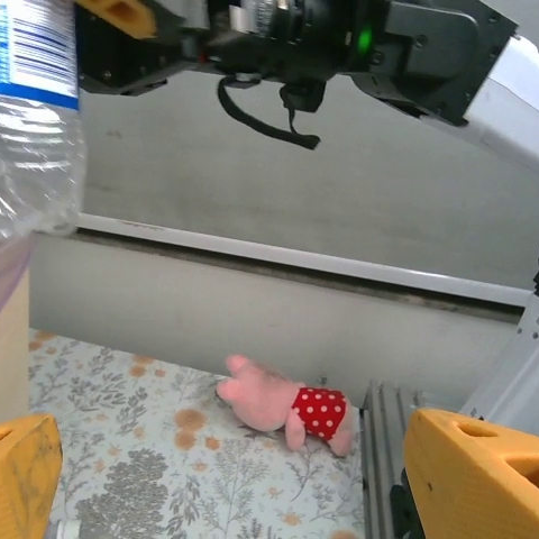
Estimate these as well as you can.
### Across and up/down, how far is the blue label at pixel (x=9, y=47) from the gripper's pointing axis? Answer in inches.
3.0 inches to the left, then 3.0 inches up

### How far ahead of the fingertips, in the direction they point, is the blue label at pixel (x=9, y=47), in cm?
10.0 centimetres

